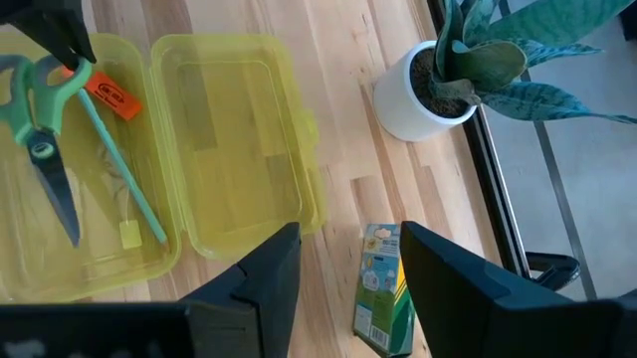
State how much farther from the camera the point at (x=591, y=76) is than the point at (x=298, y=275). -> approximately 1746 mm
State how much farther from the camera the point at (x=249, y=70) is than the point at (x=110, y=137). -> approximately 60 mm
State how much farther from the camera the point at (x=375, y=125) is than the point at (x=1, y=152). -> approximately 123 mm
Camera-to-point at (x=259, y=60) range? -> approximately 364 mm
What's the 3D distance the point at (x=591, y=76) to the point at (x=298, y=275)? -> approximately 2418 mm
